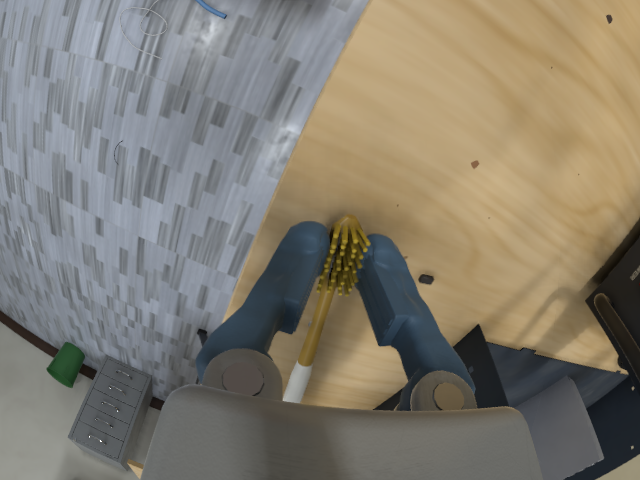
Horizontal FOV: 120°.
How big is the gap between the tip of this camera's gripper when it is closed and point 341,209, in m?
0.019

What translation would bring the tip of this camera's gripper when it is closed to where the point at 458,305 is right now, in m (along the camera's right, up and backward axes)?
(0.073, -0.034, -0.041)

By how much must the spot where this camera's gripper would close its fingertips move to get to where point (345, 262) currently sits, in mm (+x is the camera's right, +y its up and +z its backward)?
(1, -4, 9)

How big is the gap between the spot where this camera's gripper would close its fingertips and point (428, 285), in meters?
0.063

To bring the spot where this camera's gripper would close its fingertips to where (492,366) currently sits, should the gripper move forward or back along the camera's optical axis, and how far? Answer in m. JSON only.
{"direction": "forward", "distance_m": 0.024}

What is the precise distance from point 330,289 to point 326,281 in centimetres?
1.1

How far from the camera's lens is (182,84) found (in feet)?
2.387

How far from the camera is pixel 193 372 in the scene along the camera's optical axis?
1592 millimetres

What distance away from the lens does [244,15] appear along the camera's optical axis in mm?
623

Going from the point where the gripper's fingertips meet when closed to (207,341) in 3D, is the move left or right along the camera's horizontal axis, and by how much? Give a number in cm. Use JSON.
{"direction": "left", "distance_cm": 3.6}

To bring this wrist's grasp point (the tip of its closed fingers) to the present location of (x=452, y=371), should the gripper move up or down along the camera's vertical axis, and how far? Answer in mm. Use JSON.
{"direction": "down", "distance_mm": 32}

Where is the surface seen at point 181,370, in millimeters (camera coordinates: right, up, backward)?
(-834, -786, -1594)

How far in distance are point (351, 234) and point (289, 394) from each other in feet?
0.436

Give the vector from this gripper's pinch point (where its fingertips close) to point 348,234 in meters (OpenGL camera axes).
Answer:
(0.003, 0.006, 0.008)

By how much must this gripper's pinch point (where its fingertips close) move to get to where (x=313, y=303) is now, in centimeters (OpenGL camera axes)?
(-1.2, -3.1, -4.2)

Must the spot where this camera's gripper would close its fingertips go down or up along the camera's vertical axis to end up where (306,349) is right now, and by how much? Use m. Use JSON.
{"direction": "down", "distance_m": 0.054}

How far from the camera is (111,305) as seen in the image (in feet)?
4.242

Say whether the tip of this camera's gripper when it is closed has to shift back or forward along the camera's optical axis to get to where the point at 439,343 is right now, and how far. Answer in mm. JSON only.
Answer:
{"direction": "back", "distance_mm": 41}

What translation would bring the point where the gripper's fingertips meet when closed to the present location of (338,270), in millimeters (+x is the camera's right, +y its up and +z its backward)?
(-1, -7, 11)

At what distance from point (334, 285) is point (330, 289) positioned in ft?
0.037
